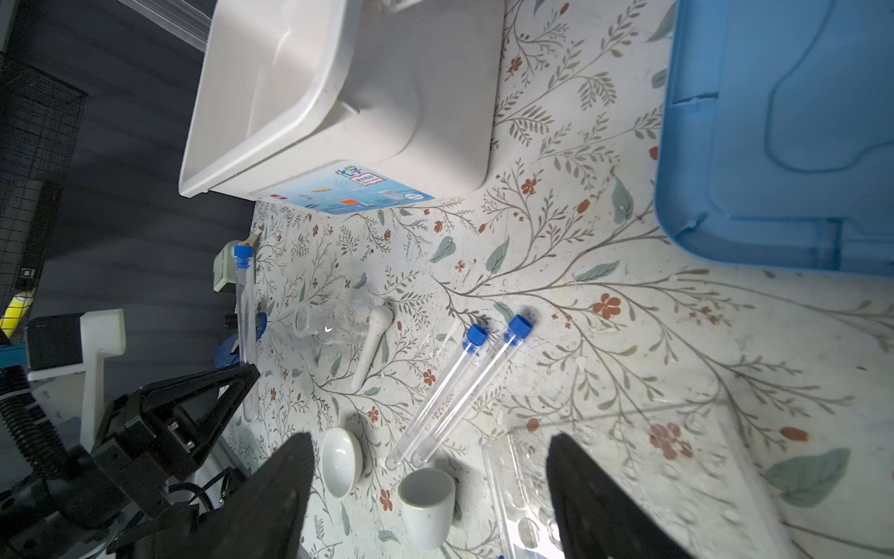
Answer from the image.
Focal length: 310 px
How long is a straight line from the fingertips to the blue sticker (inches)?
about 9.7in

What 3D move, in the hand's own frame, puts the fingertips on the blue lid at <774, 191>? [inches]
right by 7.0in, up by 2.0in, forward by 3.8in

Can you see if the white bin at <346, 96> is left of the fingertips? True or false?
true

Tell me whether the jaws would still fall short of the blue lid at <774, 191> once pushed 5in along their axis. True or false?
false

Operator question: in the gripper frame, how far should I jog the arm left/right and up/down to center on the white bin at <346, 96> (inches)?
left by 1.6in, up by 3.6in

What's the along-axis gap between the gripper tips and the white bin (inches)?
about 4.6in

